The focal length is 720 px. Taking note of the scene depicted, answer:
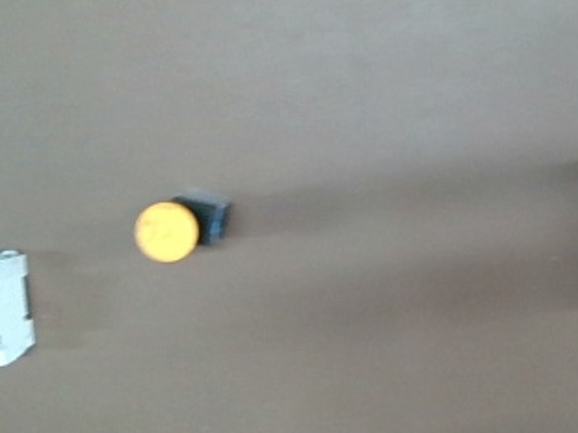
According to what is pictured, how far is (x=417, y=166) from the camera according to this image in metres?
0.521

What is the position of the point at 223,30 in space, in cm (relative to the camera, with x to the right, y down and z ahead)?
(-4.6, -13.4, 52.6)

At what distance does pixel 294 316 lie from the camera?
55.7 centimetres

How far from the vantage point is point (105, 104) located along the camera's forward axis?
0.551 meters

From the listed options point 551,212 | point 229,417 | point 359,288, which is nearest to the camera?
point 551,212

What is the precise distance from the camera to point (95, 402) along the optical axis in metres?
0.597

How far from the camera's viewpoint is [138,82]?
54.4cm

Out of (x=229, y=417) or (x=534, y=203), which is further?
(x=229, y=417)

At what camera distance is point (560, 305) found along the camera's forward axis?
523 mm

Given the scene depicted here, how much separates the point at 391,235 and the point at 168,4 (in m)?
0.233

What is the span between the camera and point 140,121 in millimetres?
549

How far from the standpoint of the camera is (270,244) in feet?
1.804

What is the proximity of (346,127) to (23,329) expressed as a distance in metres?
0.294

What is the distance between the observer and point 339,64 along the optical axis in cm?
51.7

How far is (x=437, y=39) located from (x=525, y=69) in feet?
0.217

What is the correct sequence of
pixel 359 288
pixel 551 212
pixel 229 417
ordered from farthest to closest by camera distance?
pixel 229 417 > pixel 359 288 > pixel 551 212

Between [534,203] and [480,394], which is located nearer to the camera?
[534,203]

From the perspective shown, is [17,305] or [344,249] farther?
[17,305]

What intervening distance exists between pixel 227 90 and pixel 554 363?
1.052ft

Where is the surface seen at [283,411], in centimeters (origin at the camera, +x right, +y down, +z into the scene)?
(-0.3, 15.3, 57.3)

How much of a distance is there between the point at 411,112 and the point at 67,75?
10.01 inches

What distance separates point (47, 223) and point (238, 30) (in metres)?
0.208

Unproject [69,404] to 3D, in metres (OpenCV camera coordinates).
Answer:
(-0.172, 0.149, 0.601)
